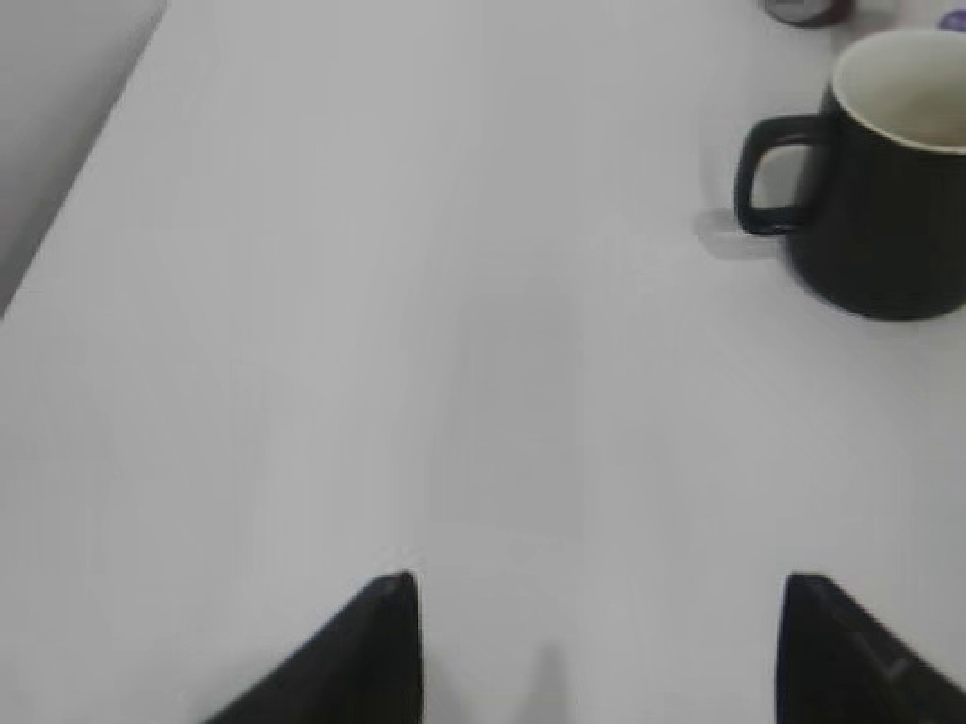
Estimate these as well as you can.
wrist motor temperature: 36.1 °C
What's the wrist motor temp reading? The wrist motor is at 36.1 °C.
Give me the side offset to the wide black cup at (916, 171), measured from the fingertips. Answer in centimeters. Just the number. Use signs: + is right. 12.0
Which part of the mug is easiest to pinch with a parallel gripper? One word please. Handle
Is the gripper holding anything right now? No, it's empty.
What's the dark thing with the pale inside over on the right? It's a mug, cut off by the edge of the photo.
